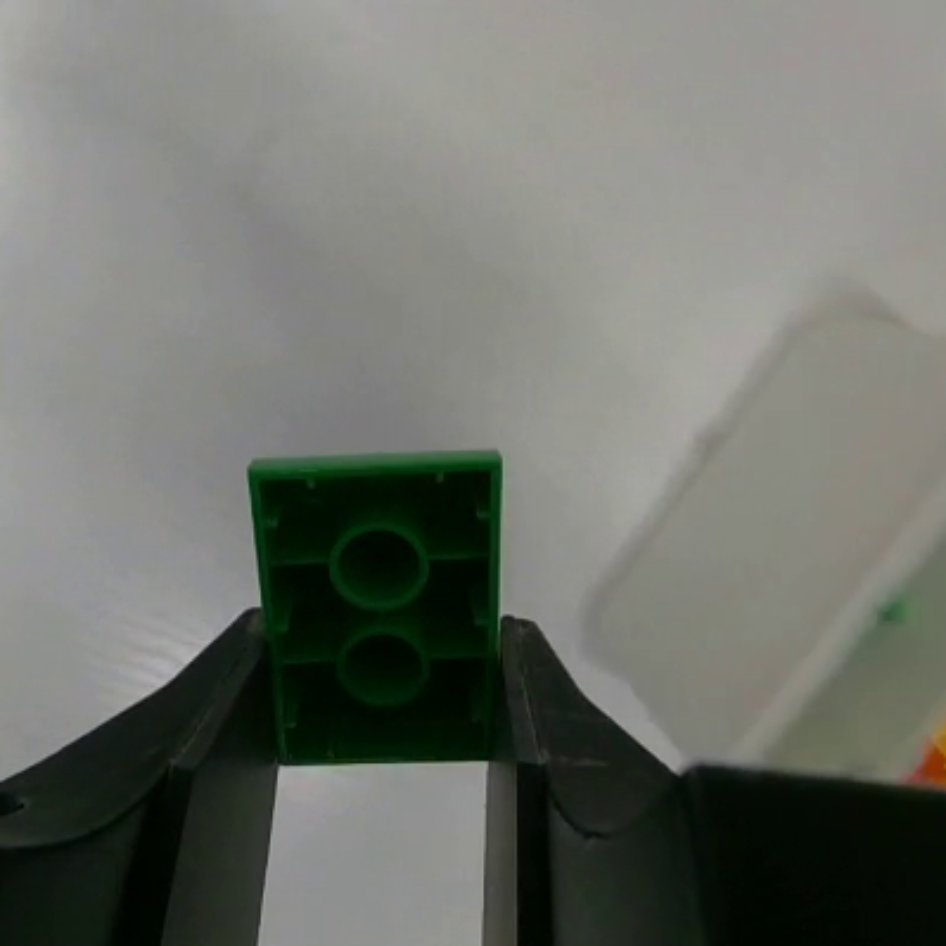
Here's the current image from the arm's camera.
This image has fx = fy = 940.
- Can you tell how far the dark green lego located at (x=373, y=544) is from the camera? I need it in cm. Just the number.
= 13.5
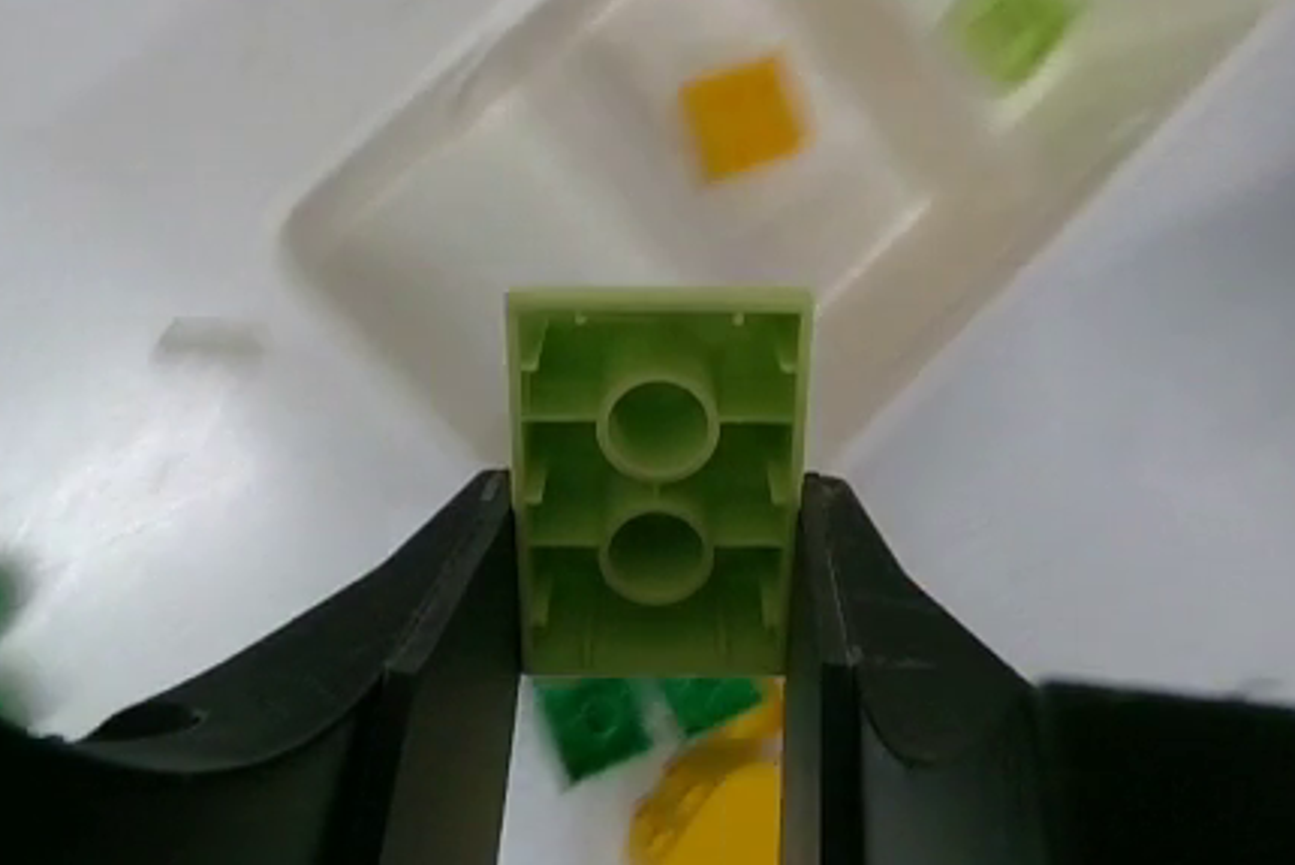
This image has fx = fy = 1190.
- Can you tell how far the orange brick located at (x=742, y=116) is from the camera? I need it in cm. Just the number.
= 36.2
